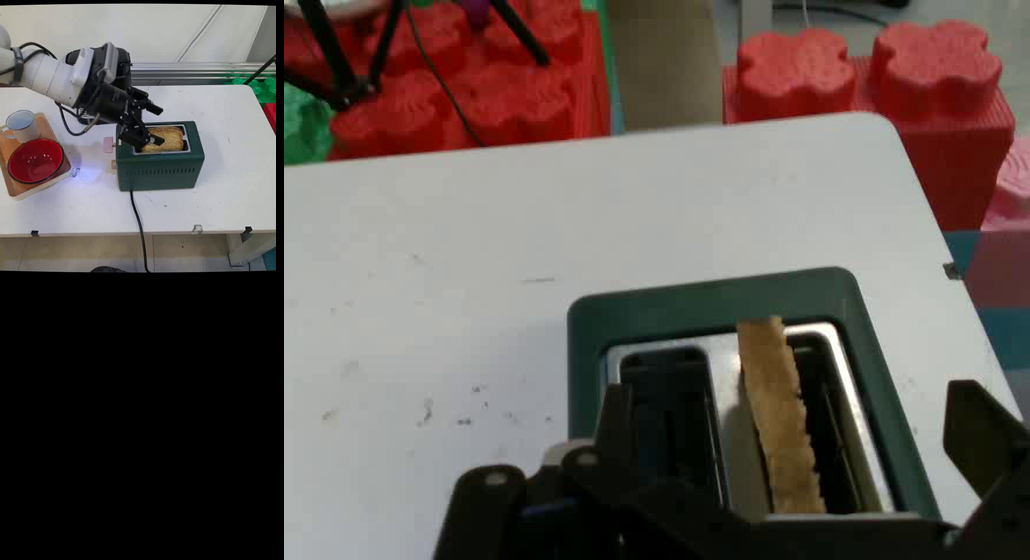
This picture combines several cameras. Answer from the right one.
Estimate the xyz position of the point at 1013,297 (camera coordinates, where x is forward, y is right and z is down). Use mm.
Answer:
(968, 483, 26)

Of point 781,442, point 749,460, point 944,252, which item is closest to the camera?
point 781,442

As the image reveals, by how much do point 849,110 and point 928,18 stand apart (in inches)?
55.67

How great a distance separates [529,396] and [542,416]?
0.020 metres

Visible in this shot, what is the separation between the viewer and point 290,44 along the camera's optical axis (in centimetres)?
86.4

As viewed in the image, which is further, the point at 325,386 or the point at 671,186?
the point at 671,186

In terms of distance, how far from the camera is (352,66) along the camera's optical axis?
0.887m

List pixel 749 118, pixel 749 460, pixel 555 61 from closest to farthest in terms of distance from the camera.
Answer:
1. pixel 749 460
2. pixel 749 118
3. pixel 555 61

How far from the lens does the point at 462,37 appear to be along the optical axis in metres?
0.882

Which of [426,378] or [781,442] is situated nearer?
[781,442]

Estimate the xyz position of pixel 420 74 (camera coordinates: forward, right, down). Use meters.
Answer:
(0.861, -0.287, -0.247)

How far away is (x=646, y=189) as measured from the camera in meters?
0.609

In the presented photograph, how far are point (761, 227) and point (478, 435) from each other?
268 mm

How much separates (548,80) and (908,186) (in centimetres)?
44.4

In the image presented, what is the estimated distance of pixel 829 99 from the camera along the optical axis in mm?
756

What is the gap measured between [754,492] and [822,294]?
95 mm

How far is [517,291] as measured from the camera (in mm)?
545

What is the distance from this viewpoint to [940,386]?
1.495 feet

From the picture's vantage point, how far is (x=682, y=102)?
1.820 m

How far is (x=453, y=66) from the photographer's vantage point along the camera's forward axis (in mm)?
866

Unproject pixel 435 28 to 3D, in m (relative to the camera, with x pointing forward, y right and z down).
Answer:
(0.869, -0.272, -0.306)

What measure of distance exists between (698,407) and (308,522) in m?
0.276

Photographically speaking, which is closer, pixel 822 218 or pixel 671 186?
pixel 822 218
